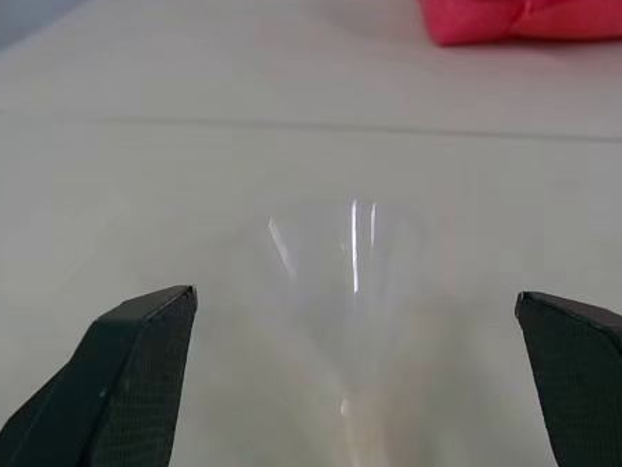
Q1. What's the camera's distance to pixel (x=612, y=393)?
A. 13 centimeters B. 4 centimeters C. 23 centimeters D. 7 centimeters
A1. D. 7 centimeters

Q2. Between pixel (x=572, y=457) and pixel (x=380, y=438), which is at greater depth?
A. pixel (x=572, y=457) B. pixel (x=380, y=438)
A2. B. pixel (x=380, y=438)

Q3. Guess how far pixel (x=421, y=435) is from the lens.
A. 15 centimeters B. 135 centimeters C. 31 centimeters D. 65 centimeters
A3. A. 15 centimeters

